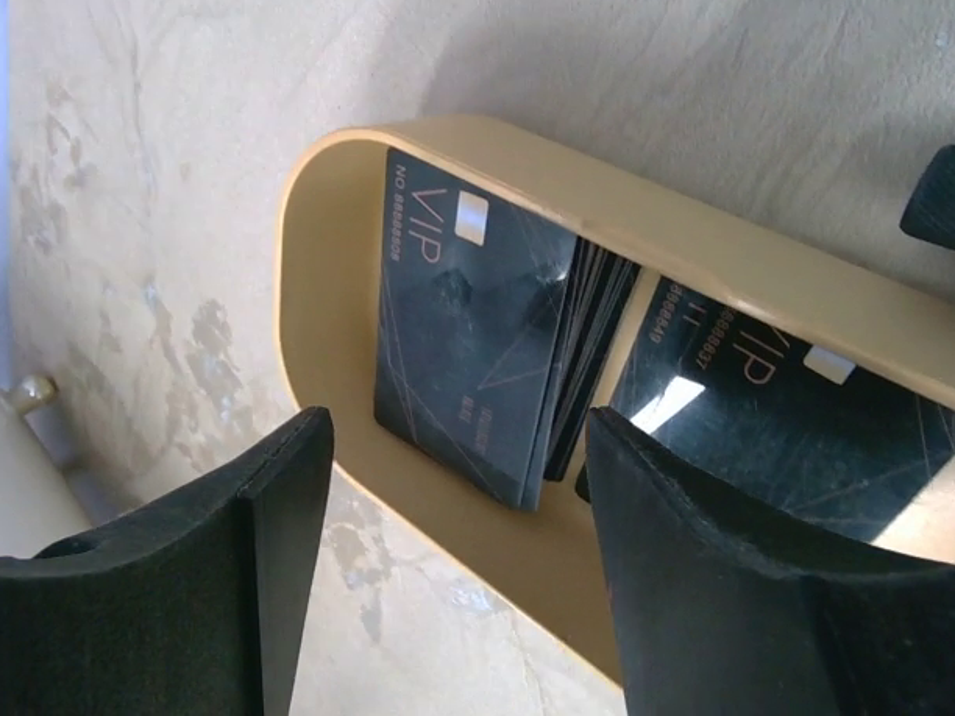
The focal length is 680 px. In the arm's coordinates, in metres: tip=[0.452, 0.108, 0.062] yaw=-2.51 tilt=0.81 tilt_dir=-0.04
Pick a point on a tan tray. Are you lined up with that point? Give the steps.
Tan tray: at (937, 348)
Spot straight below the gripper: (520, 383)
Error right in the picture ≈ 0.080 m
Error up in the picture ≈ 0.035 m
Picture right, in the arm's axes = (cos(yaw), sin(yaw)) = (cos(-2.51), sin(-2.51)) = (-0.807, -0.590)
Picture up, in the arm's axes = (-sin(yaw), cos(yaw)) = (0.590, -0.807)
Move = error right × picture right + error up × picture up = 0.080 × (-0.807, -0.590) + 0.035 × (0.590, -0.807) = (-0.044, -0.075) m
New position = tip + move = (0.452, 0.108) + (-0.044, -0.075) = (0.408, 0.033) m
Length of the move = √((-0.044)² + (-0.075)²) = 0.087 m
Lined up (within 0.02 m)? 0.087 ≥ 0.02, so no
